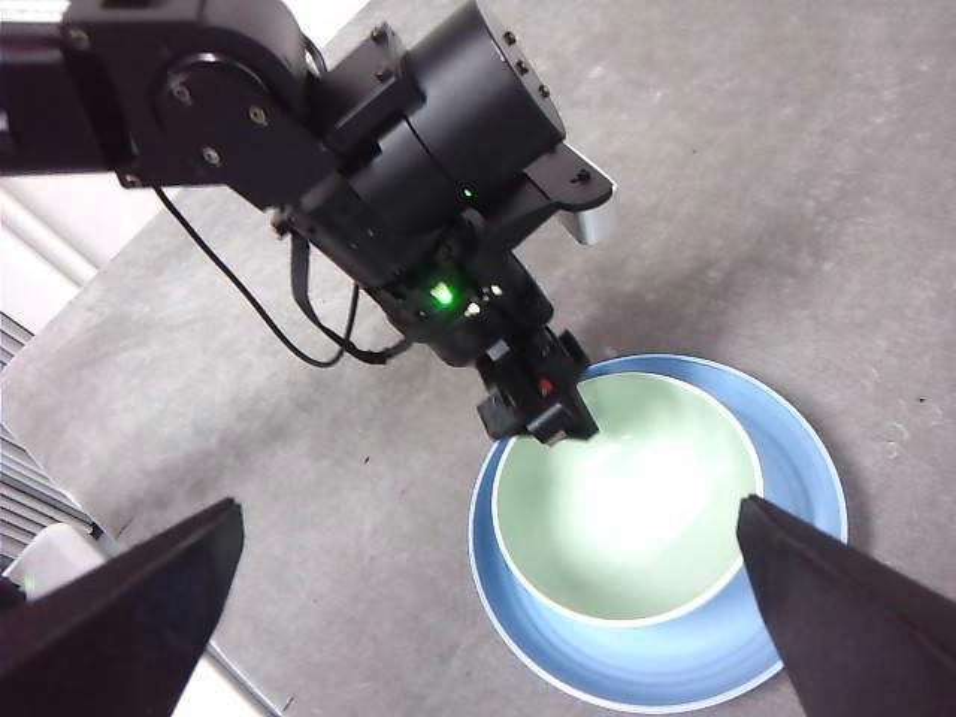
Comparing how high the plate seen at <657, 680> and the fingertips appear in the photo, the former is lower.
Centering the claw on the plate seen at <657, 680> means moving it 8.1 cm right and 19.4 cm down.
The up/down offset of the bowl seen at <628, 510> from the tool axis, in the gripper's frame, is 15.1 cm down.
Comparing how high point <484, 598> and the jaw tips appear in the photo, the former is lower.
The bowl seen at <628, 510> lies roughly 28.4 cm from the fingertips.
